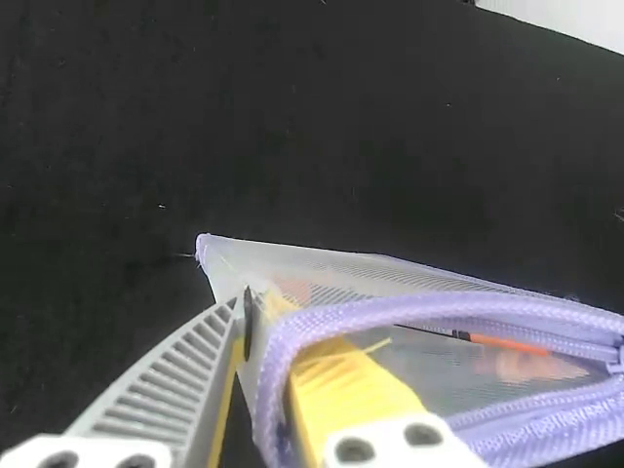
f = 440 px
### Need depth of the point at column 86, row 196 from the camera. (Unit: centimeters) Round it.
30 cm.

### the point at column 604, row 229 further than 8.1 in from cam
Yes.

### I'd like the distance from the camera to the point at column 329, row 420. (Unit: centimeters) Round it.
8 cm.

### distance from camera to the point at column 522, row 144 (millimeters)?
390 mm.

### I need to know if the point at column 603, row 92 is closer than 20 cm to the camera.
No.

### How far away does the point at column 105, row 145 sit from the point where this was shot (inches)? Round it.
13 in.

